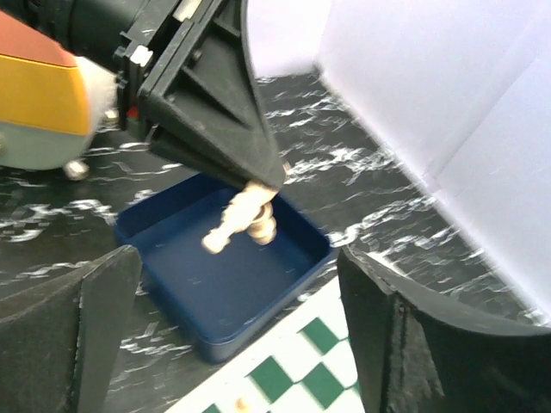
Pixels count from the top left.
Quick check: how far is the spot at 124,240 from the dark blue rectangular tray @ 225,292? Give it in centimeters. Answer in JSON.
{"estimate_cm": 12.5}
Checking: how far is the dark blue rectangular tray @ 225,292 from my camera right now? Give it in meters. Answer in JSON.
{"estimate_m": 0.417}
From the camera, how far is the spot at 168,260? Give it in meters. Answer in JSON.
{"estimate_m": 0.428}
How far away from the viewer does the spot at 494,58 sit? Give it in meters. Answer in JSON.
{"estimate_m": 0.512}
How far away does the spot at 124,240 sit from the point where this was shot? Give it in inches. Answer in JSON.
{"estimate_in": 15.0}
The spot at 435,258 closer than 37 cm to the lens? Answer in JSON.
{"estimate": false}
